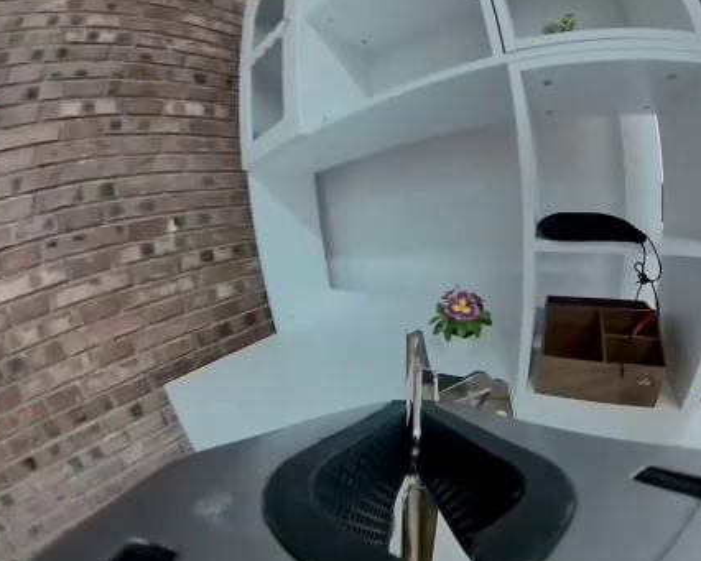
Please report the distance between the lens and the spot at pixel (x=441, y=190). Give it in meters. Estimated at 0.626m.
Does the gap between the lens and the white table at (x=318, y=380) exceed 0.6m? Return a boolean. false
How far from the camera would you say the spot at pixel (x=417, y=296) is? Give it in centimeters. The depth is 75.2cm.
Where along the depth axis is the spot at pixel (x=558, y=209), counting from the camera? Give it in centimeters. About 43.7cm from the camera.
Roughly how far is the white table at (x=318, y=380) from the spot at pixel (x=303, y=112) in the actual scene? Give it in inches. approx 21.8in
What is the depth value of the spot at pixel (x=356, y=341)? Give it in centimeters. I'd estimate 61.1cm.
